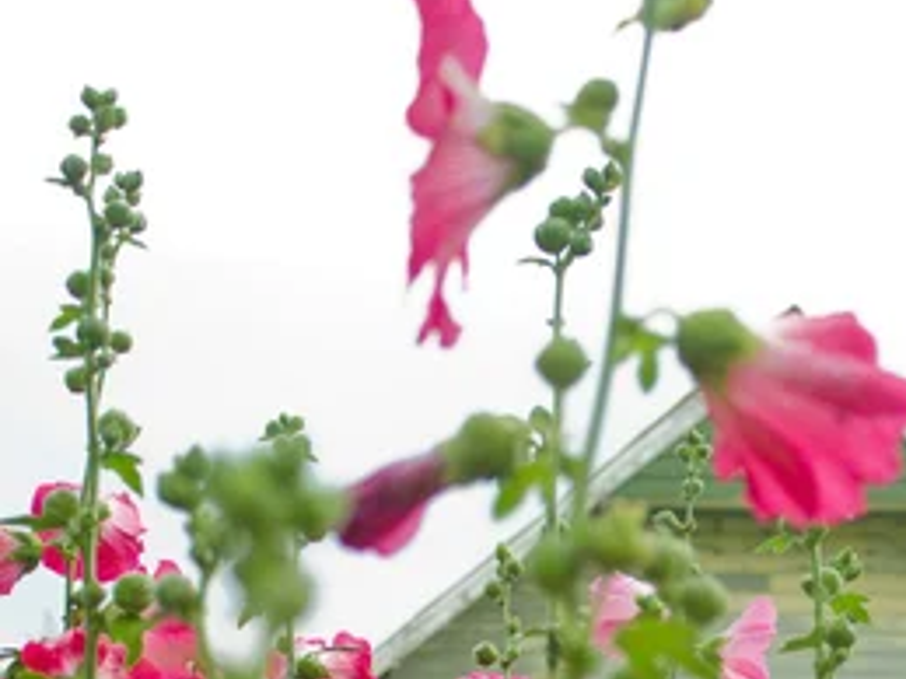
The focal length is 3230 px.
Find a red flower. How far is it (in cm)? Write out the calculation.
Position in the image: (799, 411)
Opposite edges: (683, 320), (886, 481)
Size in the image = √((886 - 683)² + (481 - 320)²) = 259 px
True size ≈ 6.7 cm
Distance from the camera = focal length × true size / size in the image = 3230 × 6.7 / 259 = 83.6 cm
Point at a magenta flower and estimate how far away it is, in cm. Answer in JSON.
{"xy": [456, 134], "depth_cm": 82.8}
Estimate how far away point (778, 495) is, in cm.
83.1
